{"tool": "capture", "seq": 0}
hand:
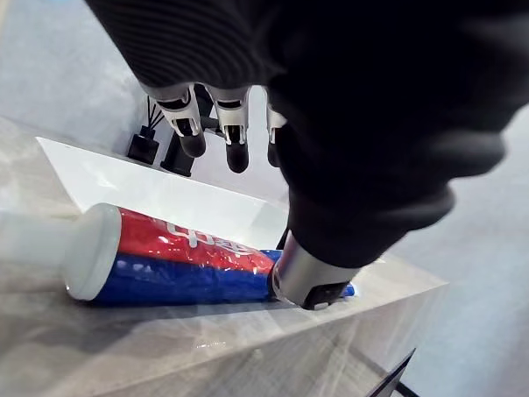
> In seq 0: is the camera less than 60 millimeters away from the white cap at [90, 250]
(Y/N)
N
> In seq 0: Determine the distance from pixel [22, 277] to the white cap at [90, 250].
Best guess: 20 millimeters.
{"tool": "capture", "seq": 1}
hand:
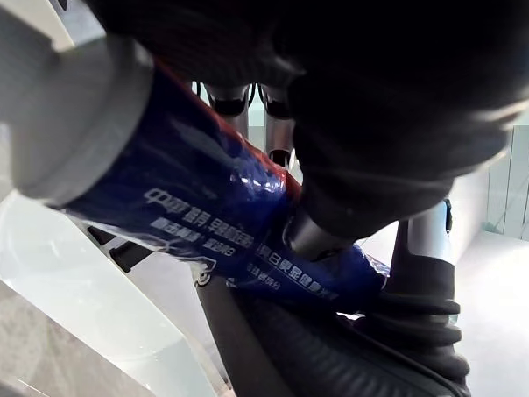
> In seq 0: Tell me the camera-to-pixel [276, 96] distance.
Pixel [276, 96] sits about 66 millimeters away.
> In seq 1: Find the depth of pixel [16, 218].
The depth is 379 millimeters.
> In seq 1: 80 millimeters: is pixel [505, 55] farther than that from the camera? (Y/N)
N
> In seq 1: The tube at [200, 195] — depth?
Looks like 78 millimeters.
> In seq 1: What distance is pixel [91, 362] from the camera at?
Roughly 168 millimeters from the viewpoint.
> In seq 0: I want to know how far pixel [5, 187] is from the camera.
Looks like 145 millimeters.
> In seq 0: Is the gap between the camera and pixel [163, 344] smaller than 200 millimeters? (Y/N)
Y
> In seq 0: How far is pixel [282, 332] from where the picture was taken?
The camera is 119 millimeters from pixel [282, 332].
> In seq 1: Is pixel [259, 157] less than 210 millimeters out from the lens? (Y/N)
Y
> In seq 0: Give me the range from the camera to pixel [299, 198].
76 millimeters or so.
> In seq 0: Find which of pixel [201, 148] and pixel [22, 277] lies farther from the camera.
Pixel [201, 148] is more distant.
